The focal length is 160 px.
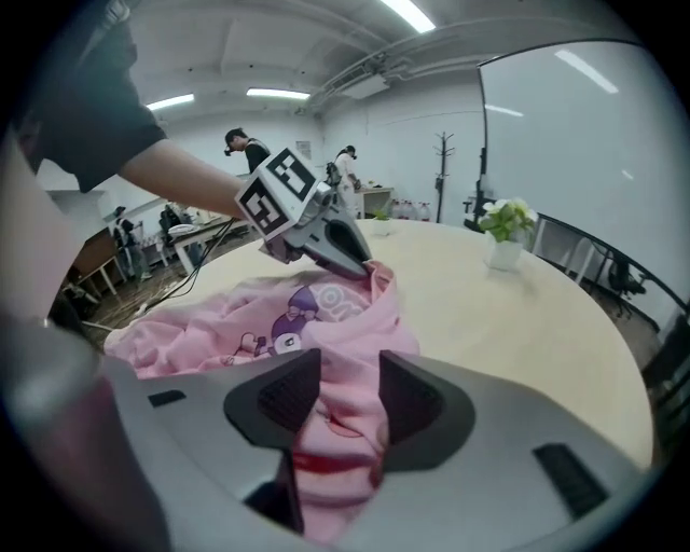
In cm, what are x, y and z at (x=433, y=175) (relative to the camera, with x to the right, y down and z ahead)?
(146.2, -170.7, 245.1)

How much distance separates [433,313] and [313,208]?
8.24 inches

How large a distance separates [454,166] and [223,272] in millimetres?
3189

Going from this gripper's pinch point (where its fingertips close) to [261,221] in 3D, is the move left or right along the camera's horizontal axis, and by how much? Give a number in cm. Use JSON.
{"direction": "left", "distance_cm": 9.9}

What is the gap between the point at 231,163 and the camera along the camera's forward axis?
10.018ft

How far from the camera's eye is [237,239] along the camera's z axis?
3.28 metres

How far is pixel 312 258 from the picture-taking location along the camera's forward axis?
212 millimetres

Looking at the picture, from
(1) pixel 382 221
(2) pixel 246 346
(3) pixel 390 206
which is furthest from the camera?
(3) pixel 390 206

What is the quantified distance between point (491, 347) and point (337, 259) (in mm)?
217

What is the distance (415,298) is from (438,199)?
3052mm

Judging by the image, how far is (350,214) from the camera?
2926 mm

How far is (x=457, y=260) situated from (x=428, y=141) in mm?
3174

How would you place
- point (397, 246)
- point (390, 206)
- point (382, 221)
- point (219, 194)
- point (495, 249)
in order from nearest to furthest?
point (219, 194) → point (495, 249) → point (397, 246) → point (382, 221) → point (390, 206)

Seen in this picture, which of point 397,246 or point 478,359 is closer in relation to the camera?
point 478,359

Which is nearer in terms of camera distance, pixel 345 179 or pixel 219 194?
pixel 219 194

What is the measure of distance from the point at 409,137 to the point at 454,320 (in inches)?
141.24

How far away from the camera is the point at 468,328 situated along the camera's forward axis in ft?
0.56

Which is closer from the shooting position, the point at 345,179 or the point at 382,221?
the point at 382,221

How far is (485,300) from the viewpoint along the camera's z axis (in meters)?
0.21

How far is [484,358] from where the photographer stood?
0.13 metres

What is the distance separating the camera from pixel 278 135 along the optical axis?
3357 millimetres

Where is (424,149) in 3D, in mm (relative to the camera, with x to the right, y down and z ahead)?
(1311, -2200, 2373)

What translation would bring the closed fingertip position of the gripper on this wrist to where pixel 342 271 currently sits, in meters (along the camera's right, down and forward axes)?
(-0.005, -0.054, 0.114)

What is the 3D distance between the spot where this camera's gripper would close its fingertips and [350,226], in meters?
0.18

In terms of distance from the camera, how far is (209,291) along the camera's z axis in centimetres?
27.3

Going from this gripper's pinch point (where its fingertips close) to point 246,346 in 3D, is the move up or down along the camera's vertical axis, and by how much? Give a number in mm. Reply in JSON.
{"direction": "down", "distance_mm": 32}

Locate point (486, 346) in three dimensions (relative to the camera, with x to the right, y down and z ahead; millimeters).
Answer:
(155, 86, 145)
